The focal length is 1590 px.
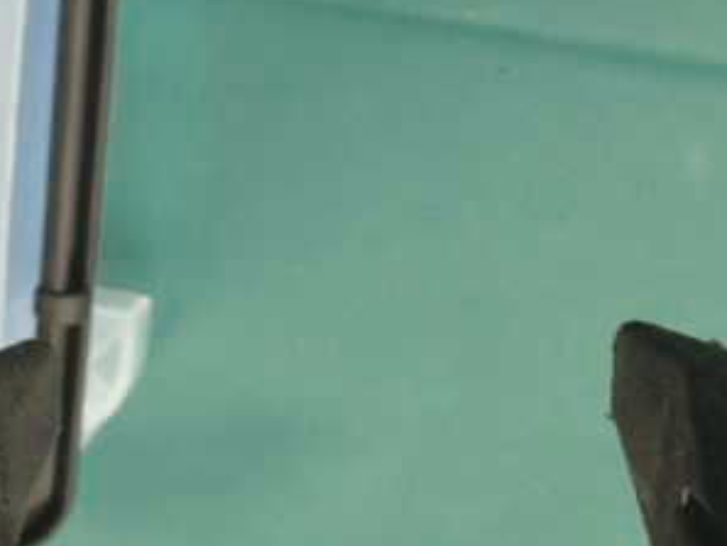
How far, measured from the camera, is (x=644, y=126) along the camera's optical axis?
1.159 ft

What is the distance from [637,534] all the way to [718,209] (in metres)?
0.081

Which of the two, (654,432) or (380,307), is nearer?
(654,432)

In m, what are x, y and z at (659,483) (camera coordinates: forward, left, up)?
(0.147, -0.027, -0.019)

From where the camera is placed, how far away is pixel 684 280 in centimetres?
36.1

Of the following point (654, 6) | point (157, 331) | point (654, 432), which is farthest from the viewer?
point (157, 331)

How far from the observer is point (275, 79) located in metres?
0.363

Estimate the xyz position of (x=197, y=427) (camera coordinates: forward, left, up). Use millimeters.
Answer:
(388, 41, -38)

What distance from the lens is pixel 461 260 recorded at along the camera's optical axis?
0.368 metres

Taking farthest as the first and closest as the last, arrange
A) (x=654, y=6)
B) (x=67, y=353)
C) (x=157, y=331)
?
(x=157, y=331), (x=654, y=6), (x=67, y=353)

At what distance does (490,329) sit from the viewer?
0.371 metres

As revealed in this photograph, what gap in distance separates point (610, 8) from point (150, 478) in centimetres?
15.8

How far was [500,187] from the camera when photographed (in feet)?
1.187

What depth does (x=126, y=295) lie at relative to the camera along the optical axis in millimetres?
379

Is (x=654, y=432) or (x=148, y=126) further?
(x=148, y=126)

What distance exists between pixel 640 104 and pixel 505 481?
9.5 centimetres

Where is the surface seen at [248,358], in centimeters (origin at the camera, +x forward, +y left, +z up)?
(38.1, 2.8, -2.1)

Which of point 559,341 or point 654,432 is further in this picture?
point 559,341

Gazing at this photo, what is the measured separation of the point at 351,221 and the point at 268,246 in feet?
0.068

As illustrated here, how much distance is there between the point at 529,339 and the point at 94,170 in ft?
0.439

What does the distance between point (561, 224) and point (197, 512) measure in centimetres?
11.6

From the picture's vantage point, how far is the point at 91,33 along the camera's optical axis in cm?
26.3

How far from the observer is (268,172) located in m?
0.369
